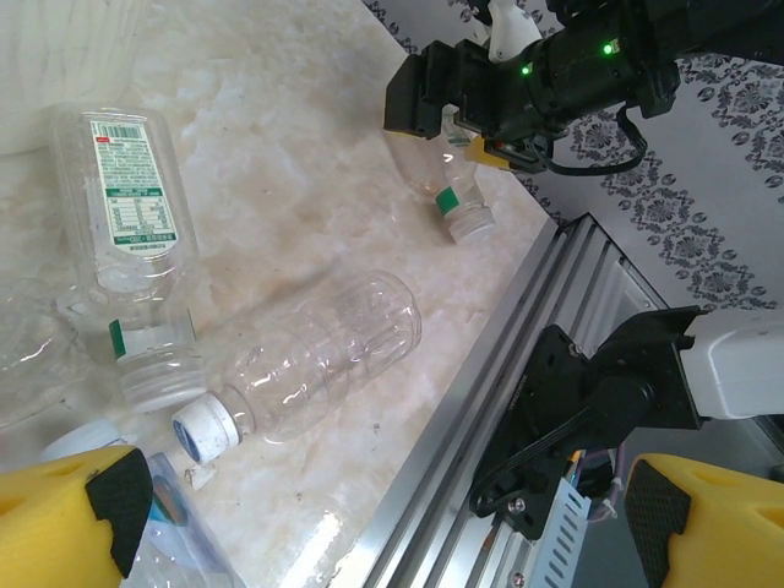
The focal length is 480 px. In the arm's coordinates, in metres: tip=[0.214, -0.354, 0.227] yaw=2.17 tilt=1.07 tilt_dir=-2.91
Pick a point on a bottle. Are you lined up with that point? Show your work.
Bottle: at (371, 325)
Spot straight below the gripper: (165, 528)
Gap right in the picture ≈ 0.100 m
Gap up in the picture ≈ 0.129 m
Picture right, in the arm's axes = (cos(yaw), sin(yaw)) = (cos(2.17), sin(2.17)) = (-0.564, 0.826)
Picture up, in the arm's axes = (-sin(yaw), cos(yaw)) = (-0.826, -0.564)
Move = gap right × picture right + gap up × picture up = 0.100 × (-0.564, 0.826) + 0.129 × (-0.826, -0.564) = (-0.163, 0.010) m
New position = tip + move = (0.214, -0.354) + (-0.163, 0.010) = (0.051, -0.344) m
Length of the move = √((-0.163)² + 0.010²) = 0.163 m
Lined up (within 0.02 m)? 0.163 ≥ 0.02, so no
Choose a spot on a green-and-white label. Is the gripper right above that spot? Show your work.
Green-and-white label: at (142, 232)
Spot straight below the gripper: (165, 528)
Gap right in the picture ≈ -0.050 m
Gap up in the picture ≈ 0.130 m
Picture right, in the arm's axes = (cos(yaw), sin(yaw)) = (cos(2.17), sin(2.17)) = (-0.564, 0.826)
Picture up, in the arm's axes = (-sin(yaw), cos(yaw)) = (-0.826, -0.564)
Move = gap right × picture right + gap up × picture up = -0.050 × (-0.564, 0.826) + 0.130 × (-0.826, -0.564) = (-0.079, -0.115) m
New position = tip + move = (0.214, -0.354) + (-0.079, -0.115) = (0.135, -0.469) m
Length of the move = √((-0.079)² + (-0.115)²) = 0.140 m
Lined up (within 0.02 m)? 0.140 ≥ 0.02, so no
